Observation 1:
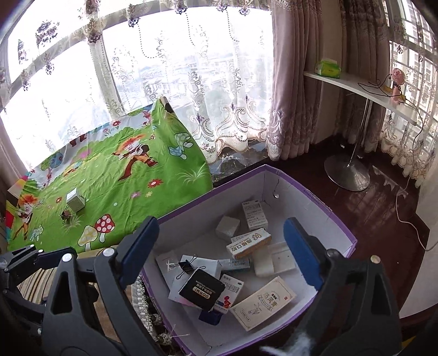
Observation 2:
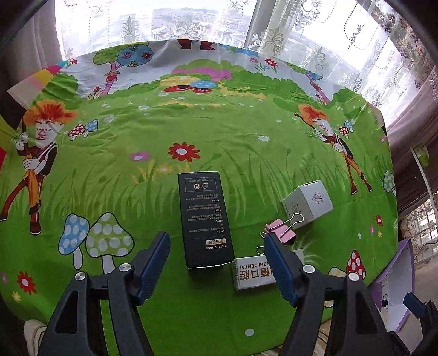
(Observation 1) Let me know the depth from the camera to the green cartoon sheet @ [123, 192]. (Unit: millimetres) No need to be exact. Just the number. 350
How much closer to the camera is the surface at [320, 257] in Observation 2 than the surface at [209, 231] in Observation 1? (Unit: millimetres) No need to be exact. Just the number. 185
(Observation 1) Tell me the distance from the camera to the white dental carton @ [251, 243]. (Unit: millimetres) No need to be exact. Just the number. 295
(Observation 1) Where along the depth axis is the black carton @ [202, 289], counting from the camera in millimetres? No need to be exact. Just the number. 190
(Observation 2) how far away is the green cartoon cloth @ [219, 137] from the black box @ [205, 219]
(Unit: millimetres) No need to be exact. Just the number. 143
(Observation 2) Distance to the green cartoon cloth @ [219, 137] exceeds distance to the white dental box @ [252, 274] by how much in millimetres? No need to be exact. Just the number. 96
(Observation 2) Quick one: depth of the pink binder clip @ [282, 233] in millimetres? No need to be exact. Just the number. 160
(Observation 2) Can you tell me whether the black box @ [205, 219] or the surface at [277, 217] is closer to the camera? black box @ [205, 219]
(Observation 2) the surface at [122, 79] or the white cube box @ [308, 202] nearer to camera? white cube box @ [308, 202]
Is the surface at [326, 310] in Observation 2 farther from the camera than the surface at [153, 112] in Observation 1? no
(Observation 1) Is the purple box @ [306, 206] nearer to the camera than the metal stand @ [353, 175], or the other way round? purple box
